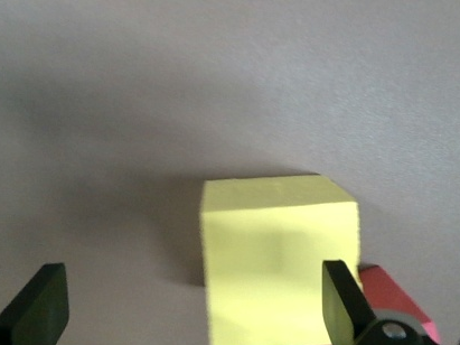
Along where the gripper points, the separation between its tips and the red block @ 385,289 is 3.7 cm.
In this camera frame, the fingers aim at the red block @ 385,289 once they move down.
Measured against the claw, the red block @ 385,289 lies right.
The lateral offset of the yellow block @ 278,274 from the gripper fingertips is 3.2 cm to the right.
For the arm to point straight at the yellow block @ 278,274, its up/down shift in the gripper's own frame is 0.7 cm down.
